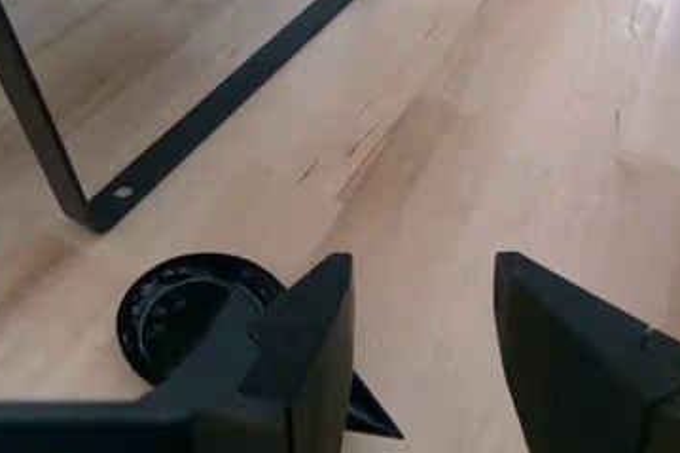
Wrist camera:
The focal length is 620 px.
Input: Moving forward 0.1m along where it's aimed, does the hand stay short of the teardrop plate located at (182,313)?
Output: No
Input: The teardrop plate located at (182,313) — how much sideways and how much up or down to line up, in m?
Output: Left 0.07m / down 0.05m
